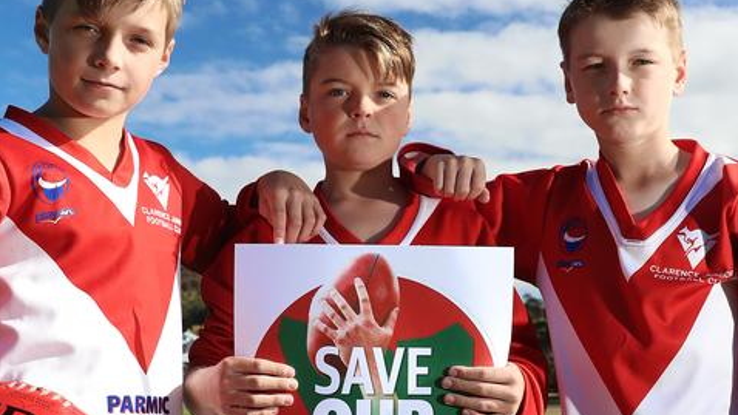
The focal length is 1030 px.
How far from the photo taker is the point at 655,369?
325 centimetres

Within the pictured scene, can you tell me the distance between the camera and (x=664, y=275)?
3313 millimetres

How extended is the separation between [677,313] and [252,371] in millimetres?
1362

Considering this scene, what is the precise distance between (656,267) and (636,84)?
59 cm

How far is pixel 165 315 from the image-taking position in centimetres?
306

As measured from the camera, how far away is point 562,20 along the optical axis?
11.8 ft

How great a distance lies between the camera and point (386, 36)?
3.31 meters

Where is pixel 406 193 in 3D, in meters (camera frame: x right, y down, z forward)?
(0.12, -0.04, 3.34)

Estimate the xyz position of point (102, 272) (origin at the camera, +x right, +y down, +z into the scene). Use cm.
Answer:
(-76, 19, 292)

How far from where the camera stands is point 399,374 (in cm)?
293

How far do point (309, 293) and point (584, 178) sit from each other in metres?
1.12

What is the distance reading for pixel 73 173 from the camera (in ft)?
9.84

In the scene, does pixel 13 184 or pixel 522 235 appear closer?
pixel 13 184

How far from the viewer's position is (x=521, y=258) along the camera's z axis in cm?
351

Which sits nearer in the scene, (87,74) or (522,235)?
(87,74)

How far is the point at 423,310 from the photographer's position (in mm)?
2992

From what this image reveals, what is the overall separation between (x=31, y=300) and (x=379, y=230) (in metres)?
1.07

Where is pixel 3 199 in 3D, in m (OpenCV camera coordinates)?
(-1.03, -0.02, 2.86)

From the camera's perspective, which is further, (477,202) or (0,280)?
(477,202)

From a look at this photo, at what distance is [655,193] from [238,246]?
4.62ft

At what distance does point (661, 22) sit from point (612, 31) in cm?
20
